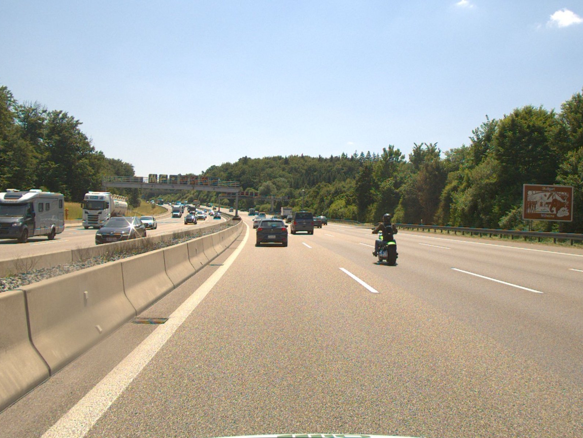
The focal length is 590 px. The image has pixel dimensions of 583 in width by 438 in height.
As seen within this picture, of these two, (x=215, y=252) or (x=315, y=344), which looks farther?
(x=215, y=252)

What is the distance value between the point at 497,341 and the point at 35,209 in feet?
110

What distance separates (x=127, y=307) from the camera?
865 centimetres

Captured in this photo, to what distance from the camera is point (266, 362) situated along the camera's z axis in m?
6.19

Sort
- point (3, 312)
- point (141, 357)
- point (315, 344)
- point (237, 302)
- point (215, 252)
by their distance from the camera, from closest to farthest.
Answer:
1. point (3, 312)
2. point (141, 357)
3. point (315, 344)
4. point (237, 302)
5. point (215, 252)

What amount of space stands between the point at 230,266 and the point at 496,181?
46.2m

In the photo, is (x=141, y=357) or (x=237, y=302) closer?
(x=141, y=357)

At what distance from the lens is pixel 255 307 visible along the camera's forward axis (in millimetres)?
9972

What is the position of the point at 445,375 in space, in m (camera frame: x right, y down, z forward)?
(1.52, 1.47, 5.82)

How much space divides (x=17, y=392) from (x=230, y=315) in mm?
4450

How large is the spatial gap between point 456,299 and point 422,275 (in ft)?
14.7

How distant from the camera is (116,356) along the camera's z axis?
6.45 metres

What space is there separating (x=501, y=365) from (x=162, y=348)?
3.75 metres

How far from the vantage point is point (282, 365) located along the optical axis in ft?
20.0

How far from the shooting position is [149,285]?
10532 mm

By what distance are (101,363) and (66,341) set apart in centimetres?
48

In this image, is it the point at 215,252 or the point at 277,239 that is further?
the point at 277,239

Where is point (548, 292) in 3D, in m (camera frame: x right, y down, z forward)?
(5.26, 1.43, 12.04)

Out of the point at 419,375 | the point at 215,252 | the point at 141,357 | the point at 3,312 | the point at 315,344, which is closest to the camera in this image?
the point at 3,312

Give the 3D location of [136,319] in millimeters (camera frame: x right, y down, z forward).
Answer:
(-2291, 1414, 8732)

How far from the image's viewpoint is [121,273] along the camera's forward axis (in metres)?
8.95

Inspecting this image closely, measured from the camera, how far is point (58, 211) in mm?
37776

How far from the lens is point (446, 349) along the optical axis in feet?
22.8
